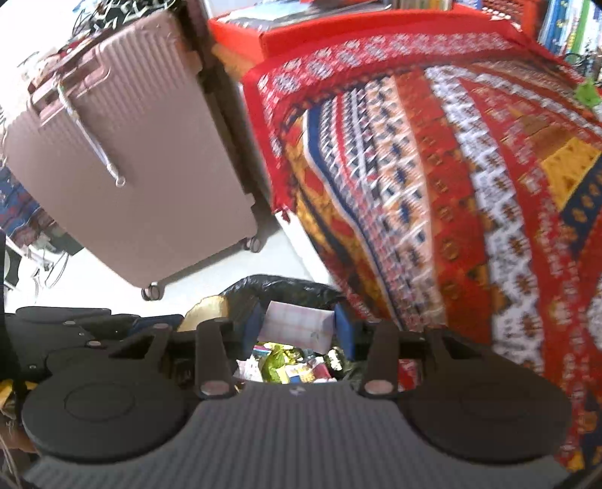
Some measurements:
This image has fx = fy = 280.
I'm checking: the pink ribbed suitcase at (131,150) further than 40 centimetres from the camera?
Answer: yes
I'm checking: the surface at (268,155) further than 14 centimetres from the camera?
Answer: yes
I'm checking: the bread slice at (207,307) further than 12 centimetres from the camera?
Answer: yes
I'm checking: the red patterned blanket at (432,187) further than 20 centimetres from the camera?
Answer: no
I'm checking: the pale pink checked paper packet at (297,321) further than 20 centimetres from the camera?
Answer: no
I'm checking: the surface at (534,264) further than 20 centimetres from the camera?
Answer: no
